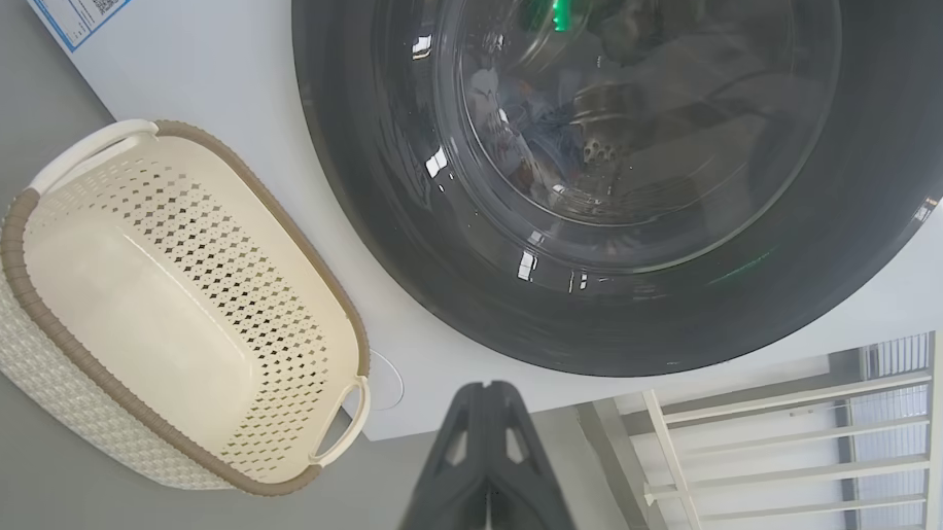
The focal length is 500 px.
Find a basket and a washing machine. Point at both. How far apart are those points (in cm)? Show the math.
Basket: pixel (160, 314), depth ≈ 48.5 cm
Washing machine: pixel (645, 216), depth ≈ 45.5 cm
Gap across the image ≈ 47.3 cm
Depth gap = 48.5 - 45.5 = 3.0 cm
Distance = sqrt(gap across the image^2 + depth gap^2) = sqrt(47.3^2 + 3.0^2) = 47.4 cm
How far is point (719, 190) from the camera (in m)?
0.428
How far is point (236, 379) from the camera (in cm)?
54.1
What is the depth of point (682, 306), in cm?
43.1
